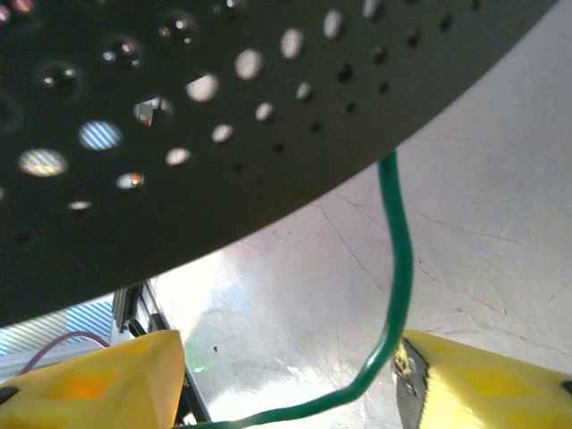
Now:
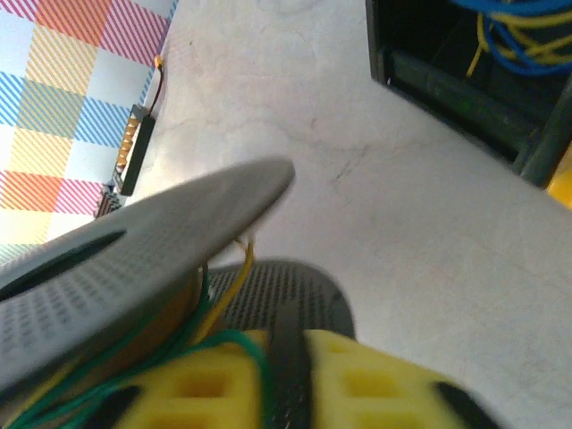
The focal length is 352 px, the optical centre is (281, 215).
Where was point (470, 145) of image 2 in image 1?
out of view
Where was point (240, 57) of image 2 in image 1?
out of view
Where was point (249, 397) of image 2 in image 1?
on the gripper
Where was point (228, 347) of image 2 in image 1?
on the gripper
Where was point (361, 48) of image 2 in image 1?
out of view
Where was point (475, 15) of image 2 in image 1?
out of view
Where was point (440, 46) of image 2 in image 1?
out of view
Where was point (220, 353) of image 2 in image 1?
on the gripper
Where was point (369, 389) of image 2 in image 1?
on the gripper
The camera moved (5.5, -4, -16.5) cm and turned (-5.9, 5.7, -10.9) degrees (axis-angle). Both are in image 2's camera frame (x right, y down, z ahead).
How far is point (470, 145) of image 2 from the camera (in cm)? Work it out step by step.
Same point in image 1: out of view, so can't triangulate
Estimated depth ~ 20.5 cm
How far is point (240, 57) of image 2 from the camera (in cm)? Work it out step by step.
Same point in image 1: out of view, so can't triangulate
Estimated depth ~ 39.3 cm
